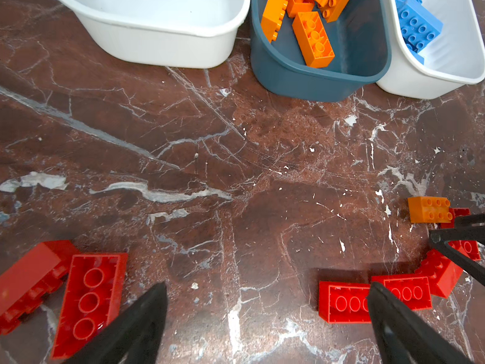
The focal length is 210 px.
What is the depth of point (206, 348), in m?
0.19
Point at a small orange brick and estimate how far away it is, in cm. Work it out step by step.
Pixel: (428, 209)
Endpoints: (409, 209), (449, 209)
Apparent size = 449 - 409 = 40 px
True size ≈ 5.4 cm
Depth = focal length · true size / apparent size = 210 · 5.4 / 40 = 28.4 cm
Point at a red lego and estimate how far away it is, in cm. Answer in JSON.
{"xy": [97, 271], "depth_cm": 16.3}
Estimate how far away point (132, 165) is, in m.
0.20
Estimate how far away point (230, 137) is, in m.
0.24
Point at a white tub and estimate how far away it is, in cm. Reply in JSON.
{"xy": [154, 27], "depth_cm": 16.8}
